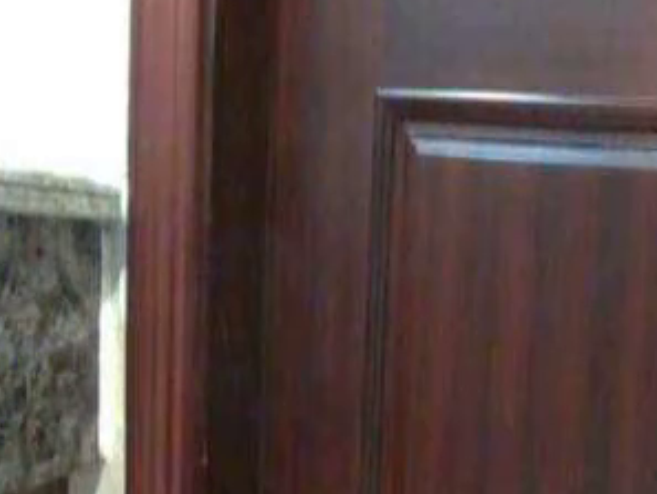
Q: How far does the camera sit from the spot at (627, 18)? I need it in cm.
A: Roughly 61.8 cm from the viewpoint.
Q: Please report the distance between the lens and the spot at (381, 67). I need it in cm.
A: I'd say 72.3 cm.
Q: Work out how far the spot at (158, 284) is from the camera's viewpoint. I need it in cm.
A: About 69.1 cm.
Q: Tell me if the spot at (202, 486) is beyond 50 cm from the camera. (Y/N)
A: Y.
